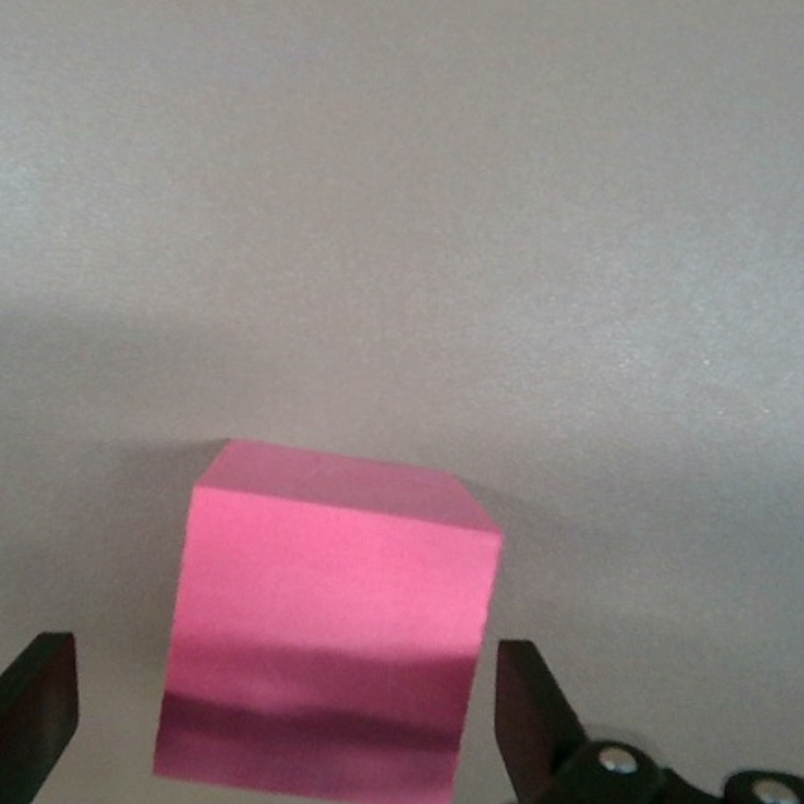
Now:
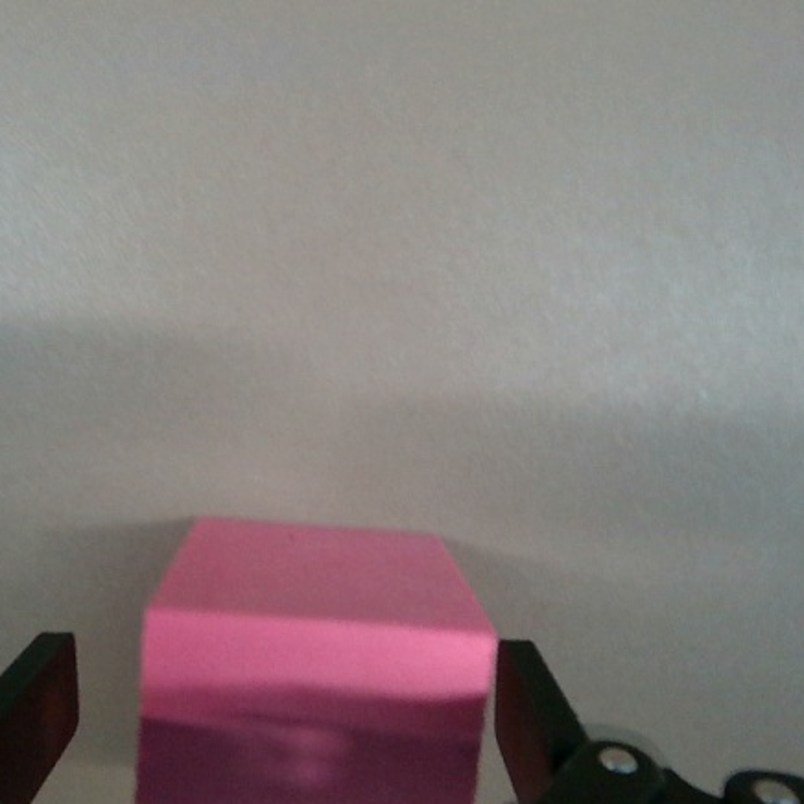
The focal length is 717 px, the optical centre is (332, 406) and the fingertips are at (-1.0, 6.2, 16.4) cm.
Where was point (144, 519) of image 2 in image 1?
[180, 439]
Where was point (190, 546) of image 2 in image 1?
[227, 455]
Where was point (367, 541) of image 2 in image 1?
[388, 473]
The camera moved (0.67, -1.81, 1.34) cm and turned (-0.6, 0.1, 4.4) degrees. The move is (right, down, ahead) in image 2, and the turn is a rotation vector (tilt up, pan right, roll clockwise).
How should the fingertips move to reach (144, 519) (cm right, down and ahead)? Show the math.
Same point in image 1: (180, 439)
Lens distortion: small
Corrected for the turn = (180, 439) rotated by (0.6, -0.1, -4.4) degrees = (181, 443)
Shift in y = 443 − 519 = -76 px
Pixels from centre = 443 − 406 = 37 px
Depth = (focal length × move down − pixels from centre × move ahead) ÷ shift = (717 × (-1.81) − 37 × 1.34) ÷ (-76) = (-1297.77 − 49.58) ÷ (-76) = -1347.35 ÷ (-76) = 17.7 cm
Right of the camera = (x − centre x) × depth ÷ focal length = (144 − 332) × 17.7 ÷ 717 = -4.6 cm
Down from the camera = (y − centre y) × depth ÷ focal length = (519 − 406) × 17.7 ÷ 717 = 2.8 cm
From the fingertips = (right, down, depth) − fingertips = (-4.6, 2.8, 17.7) − (-1.0, 6.2, 16.4) = (-3.6, -3.4, 1.3) cm
Would closing now pinch that exact spot? no
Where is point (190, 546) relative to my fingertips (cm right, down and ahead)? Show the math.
Same point in image 1: (227, 455)
Lens distortion: small
Corrected for the turn = (227, 455) rotated by (0.6, -0.1, -4.4) degrees = (230, 455)
Shift in y = 455 − 546 = -91 px
Pixels from centre = 455 − 406 = 49 px
Depth = (focal length × move down − pixels from centre × move ahead) ÷ shift = (717 × (-1.81) − 49 × 1.34) ÷ (-91) = (-1297.77 − 65.66) ÷ (-91) = -1363.43 ÷ (-91) = 15.0 cm
Right of the camera = (x − centre x) × depth ÷ focal length = (190 − 332) × 15.0 ÷ 717 = -3.0 cm
Down from the camera = (y − centre y) × depth ÷ focal length = (546 − 406) × 15.0 ÷ 717 = 2.9 cm
From the fingertips = (right, down, depth) − fingertips = (-3.0, 2.9, 15.0) − (-1.0, 6.2, 16.4) = (-2.0, -3.3, -1.4) cm
Would closing now pinch that exact spot? no
